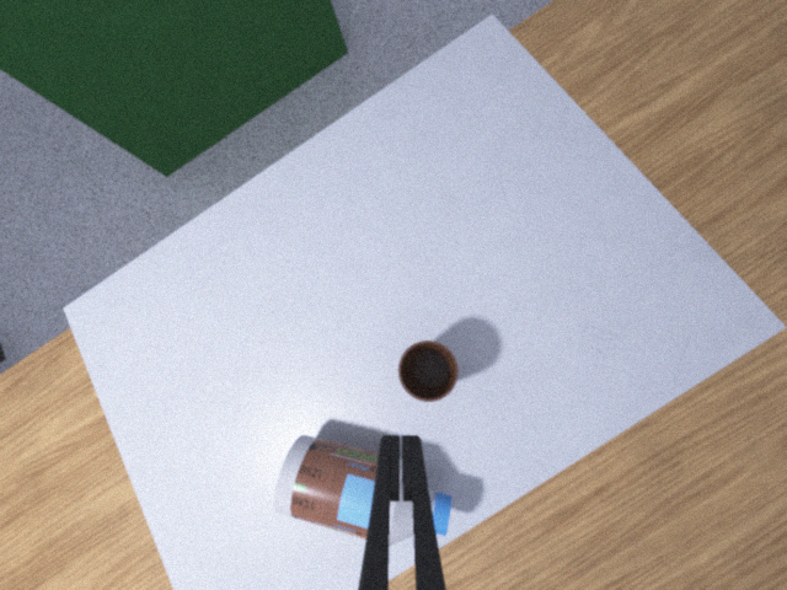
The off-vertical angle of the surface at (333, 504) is 85 deg.
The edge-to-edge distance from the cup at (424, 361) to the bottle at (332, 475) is 0.059 meters.
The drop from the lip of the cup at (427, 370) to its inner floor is 0.058 meters.
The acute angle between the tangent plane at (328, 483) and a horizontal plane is 19 deg.
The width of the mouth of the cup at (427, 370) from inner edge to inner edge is 0.045 meters.
